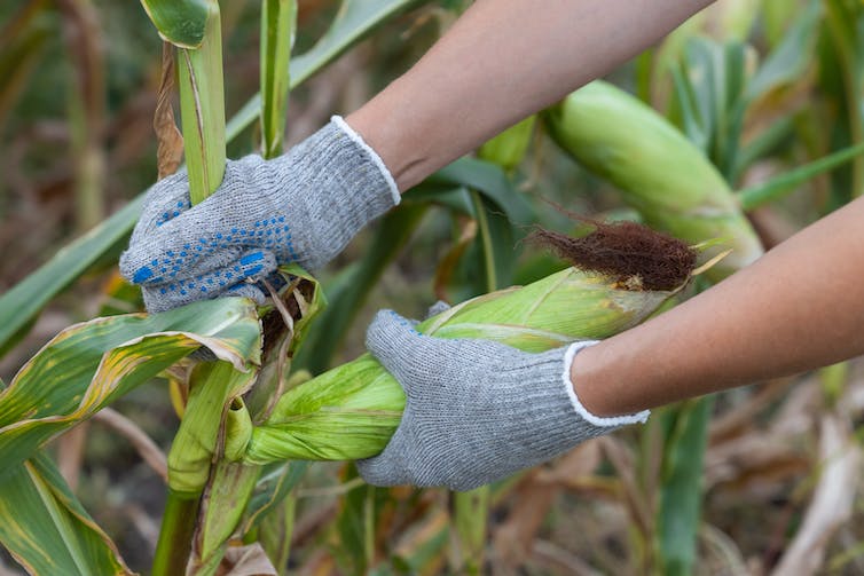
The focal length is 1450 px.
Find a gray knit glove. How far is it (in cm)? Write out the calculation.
Position in the image: (474, 409)
Opposite edges: (406, 404), (644, 418)
Apparent size = sqrt((644 - 406)^2 + (418 - 404)^2) = 238 px
Physical size ≈ 14.0 cm
Distance = focal length * physical size / apparent size = 1450 * 14.0 / 238 = 85.3 cm
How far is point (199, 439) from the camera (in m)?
0.85
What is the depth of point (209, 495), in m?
0.88
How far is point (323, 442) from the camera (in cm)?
85.3
